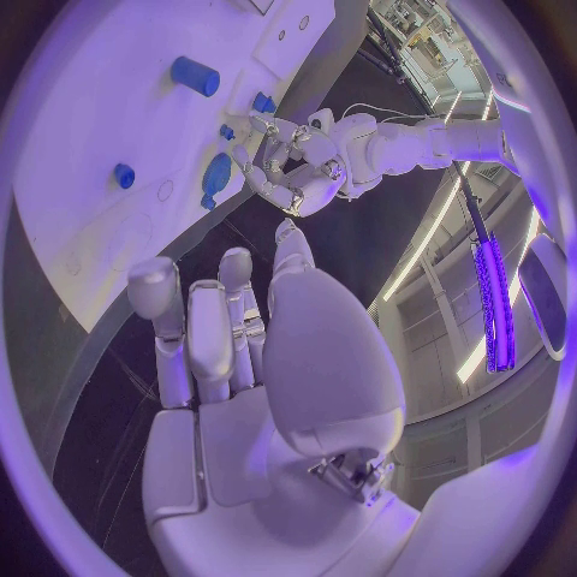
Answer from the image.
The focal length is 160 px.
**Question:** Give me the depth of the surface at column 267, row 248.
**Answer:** approx. 92.6 cm

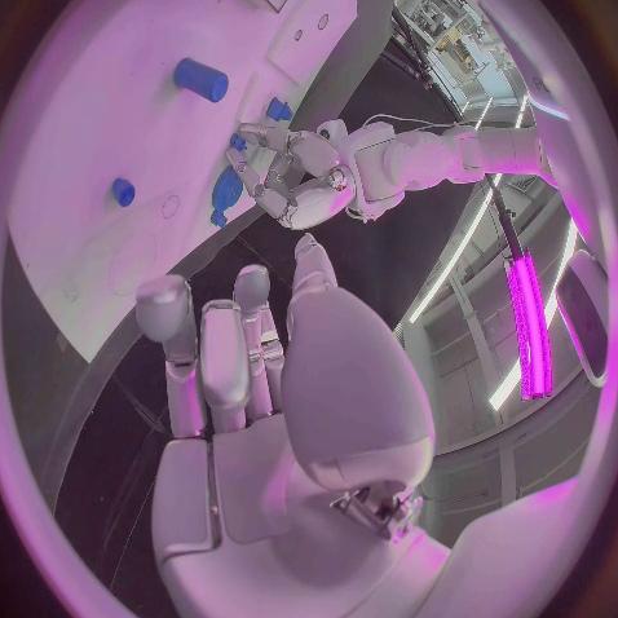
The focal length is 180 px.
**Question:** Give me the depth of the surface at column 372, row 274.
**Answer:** approx. 104.8 cm

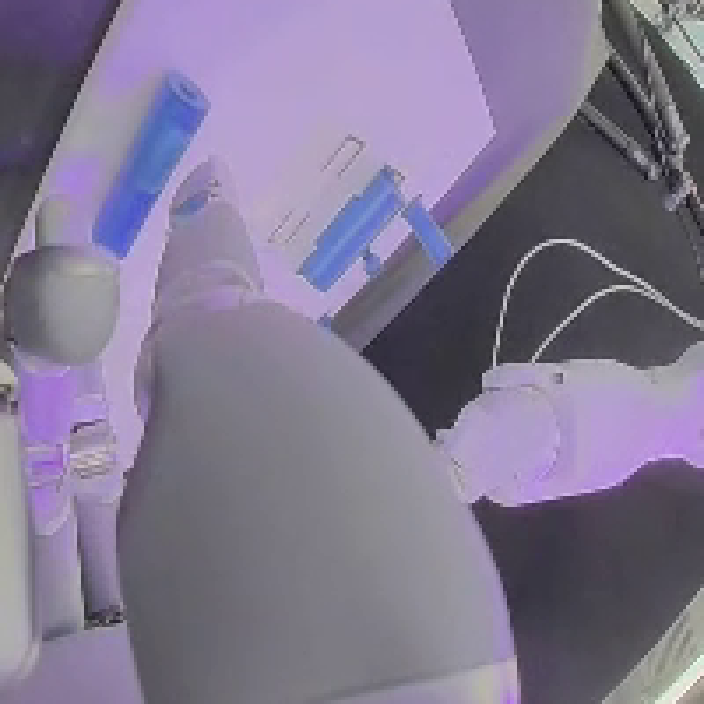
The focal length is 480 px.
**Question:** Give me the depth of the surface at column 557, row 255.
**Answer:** approx. 82.5 cm

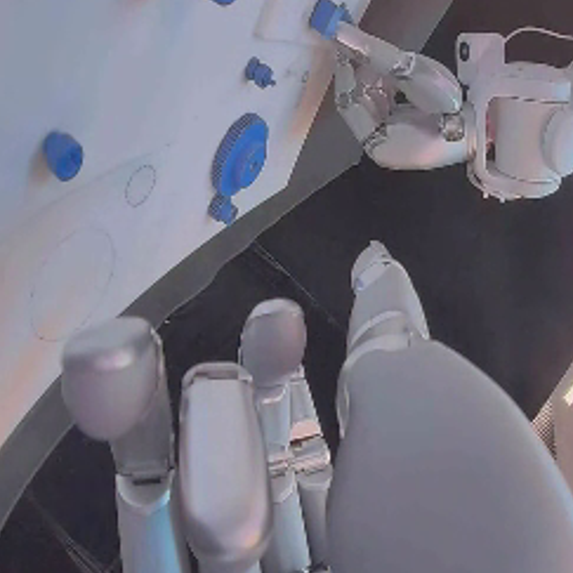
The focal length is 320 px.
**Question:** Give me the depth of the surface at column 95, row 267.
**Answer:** approx. 19.7 cm

